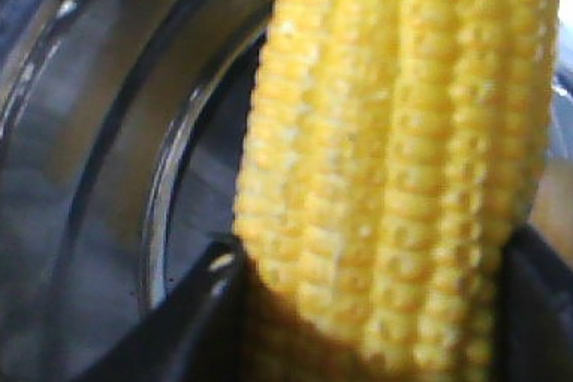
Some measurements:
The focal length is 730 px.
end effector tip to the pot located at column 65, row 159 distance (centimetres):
13.9
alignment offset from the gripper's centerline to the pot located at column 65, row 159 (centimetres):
left: 8.8, down: 2.9
